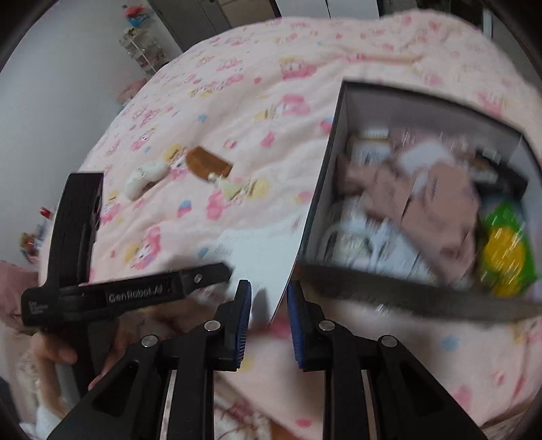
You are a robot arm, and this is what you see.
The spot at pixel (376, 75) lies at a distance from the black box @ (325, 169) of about 0.39 m.
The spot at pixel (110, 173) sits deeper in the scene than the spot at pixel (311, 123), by 0.14 m.
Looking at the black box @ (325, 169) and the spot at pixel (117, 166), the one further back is the spot at pixel (117, 166).
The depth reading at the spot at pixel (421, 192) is 0.15 m.
